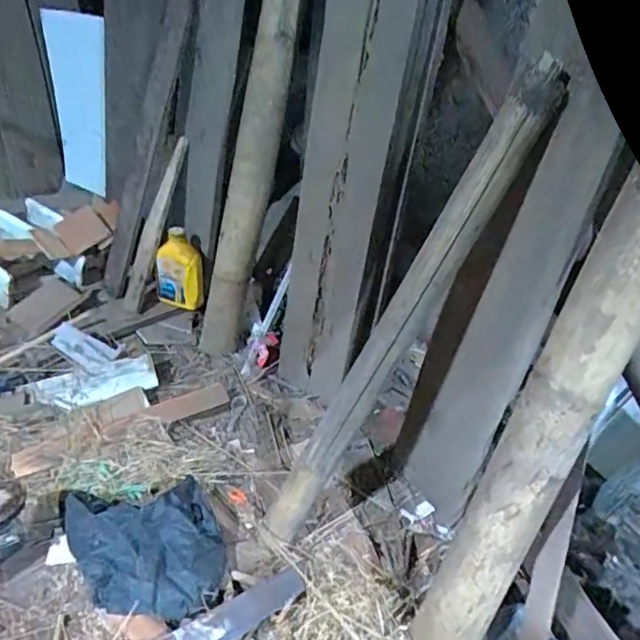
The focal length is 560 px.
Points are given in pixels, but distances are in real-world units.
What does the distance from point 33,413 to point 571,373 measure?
94.7 centimetres

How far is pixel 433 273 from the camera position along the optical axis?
2.409ft

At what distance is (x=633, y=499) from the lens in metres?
0.732

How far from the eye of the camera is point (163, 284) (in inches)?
53.23

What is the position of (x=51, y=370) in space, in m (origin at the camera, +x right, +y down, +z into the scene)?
(-0.554, 0.105, 1.154)

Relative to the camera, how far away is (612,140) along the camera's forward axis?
25.45 inches

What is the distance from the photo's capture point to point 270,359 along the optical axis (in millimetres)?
1258

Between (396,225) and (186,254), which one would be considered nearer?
(396,225)

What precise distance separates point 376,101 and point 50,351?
821 mm

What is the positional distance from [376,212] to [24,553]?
2.602ft

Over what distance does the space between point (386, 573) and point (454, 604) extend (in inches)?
7.41

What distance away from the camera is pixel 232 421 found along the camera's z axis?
3.671 feet

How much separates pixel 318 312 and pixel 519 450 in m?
0.607

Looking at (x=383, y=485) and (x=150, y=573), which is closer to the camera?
(x=150, y=573)

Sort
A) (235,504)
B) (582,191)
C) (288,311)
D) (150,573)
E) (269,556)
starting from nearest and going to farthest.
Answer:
(582,191)
(150,573)
(269,556)
(235,504)
(288,311)

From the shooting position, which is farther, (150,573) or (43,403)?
(43,403)

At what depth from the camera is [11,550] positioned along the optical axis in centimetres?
84.3

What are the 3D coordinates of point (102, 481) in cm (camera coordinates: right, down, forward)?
(-36.3, 26.9, 93.1)

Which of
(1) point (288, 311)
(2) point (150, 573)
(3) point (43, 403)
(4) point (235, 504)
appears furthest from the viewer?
(1) point (288, 311)

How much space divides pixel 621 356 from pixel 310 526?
22.65 inches

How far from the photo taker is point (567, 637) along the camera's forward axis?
2.354 feet

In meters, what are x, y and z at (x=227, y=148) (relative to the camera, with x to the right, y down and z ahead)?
(-0.189, -0.349, 1.137)

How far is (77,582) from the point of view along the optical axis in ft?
2.683
